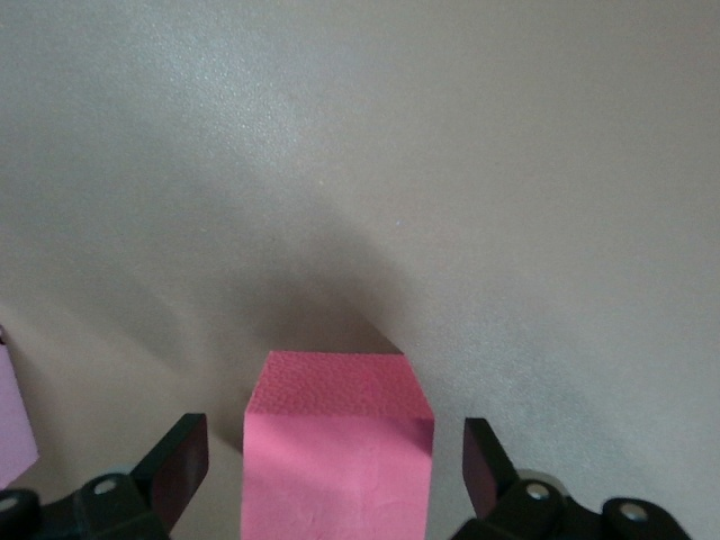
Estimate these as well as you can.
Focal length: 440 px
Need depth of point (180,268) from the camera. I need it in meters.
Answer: 0.185 m.
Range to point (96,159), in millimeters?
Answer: 176 mm.
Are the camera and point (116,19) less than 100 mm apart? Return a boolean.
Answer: False
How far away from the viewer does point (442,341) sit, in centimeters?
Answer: 19.7 cm.
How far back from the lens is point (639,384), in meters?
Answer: 0.206 m.
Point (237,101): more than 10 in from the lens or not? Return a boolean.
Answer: False
